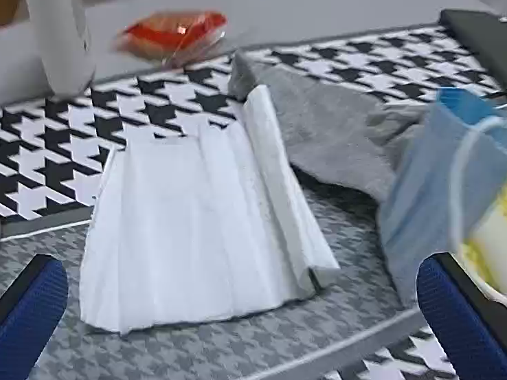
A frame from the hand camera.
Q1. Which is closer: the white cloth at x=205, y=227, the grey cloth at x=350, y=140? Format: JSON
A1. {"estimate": "white cloth"}

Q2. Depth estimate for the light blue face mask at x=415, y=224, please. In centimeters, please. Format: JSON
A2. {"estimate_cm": 16.5}

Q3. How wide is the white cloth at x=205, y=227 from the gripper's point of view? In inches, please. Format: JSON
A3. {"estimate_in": 4.4}

